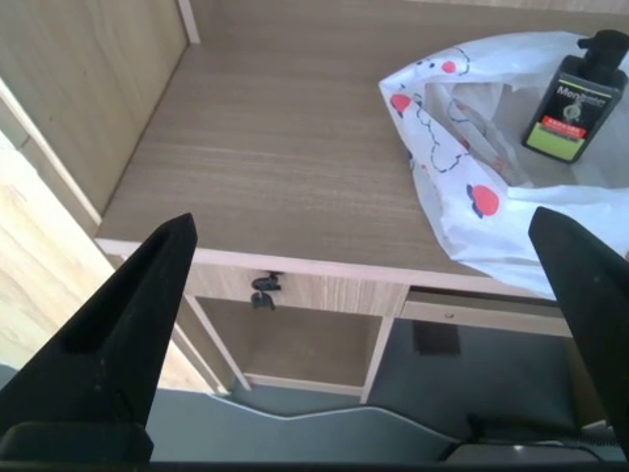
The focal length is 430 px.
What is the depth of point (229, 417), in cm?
101.8
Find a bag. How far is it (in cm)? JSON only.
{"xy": [461, 97], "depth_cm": 52.9}
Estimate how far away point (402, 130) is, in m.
0.426
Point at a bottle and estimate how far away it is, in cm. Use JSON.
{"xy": [587, 85], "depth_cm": 40.9}
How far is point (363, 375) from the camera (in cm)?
94.5
